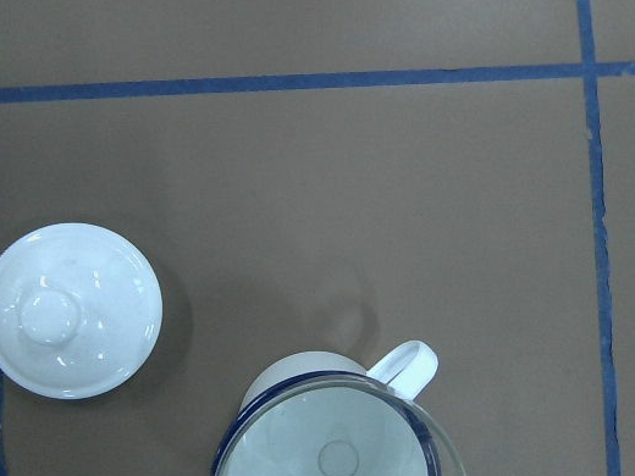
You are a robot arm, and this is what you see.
What's the distance from my viewpoint to the spot at (x=304, y=43)?
374 millimetres

Guess how far the spot at (x=609, y=295) is from the lens.
383 millimetres

What's the camera's distance to the spot at (x=247, y=230)?
367 millimetres

I want to know how far the spot at (x=609, y=295) is from the spot at (x=185, y=225).
287 millimetres

Depth to the spot at (x=185, y=225), please.
365 millimetres

